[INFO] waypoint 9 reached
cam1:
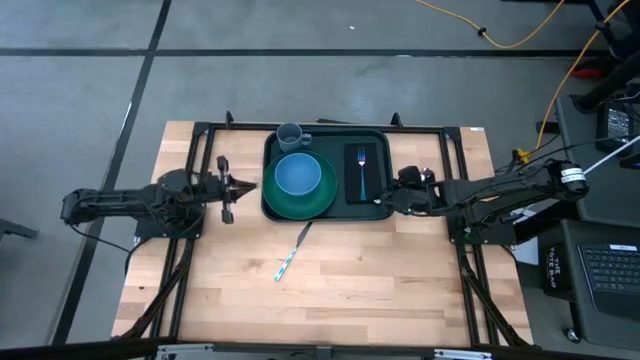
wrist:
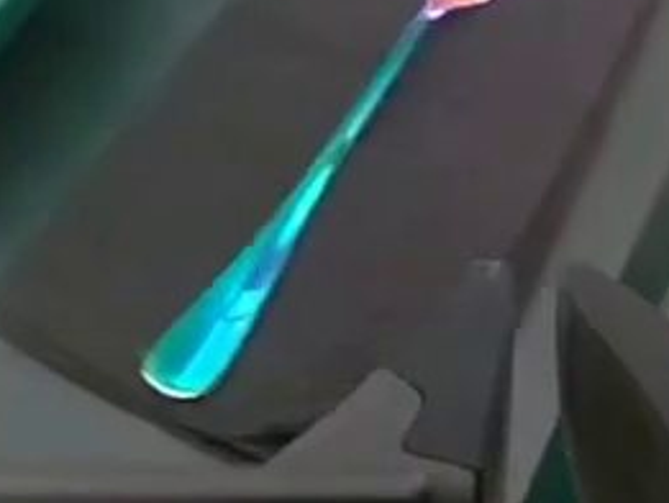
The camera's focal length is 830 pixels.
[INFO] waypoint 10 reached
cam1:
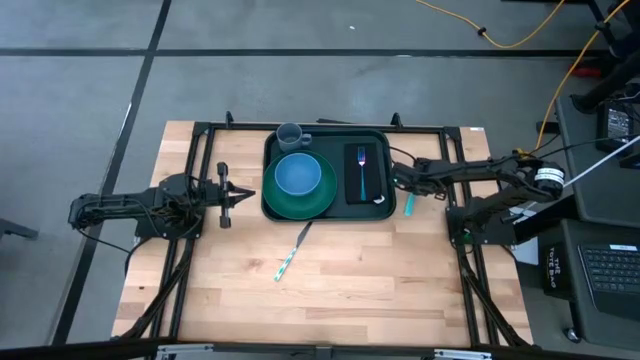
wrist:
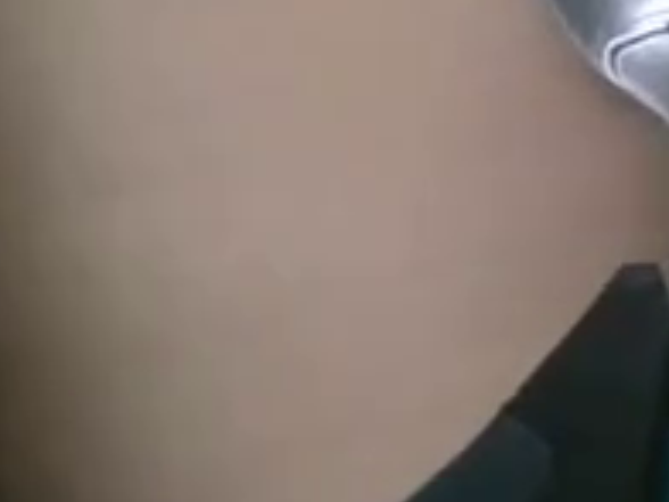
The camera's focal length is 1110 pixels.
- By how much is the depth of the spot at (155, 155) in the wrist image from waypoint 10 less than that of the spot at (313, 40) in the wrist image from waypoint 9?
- 14 cm
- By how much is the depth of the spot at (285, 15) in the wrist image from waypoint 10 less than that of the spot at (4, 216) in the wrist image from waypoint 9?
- 14 cm
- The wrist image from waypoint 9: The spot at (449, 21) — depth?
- 26 cm
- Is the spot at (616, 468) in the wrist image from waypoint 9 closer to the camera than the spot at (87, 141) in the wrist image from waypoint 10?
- yes
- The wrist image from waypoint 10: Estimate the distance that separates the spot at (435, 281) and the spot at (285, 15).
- 3 cm
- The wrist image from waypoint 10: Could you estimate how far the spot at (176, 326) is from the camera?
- 12 cm
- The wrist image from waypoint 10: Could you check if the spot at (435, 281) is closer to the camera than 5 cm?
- no
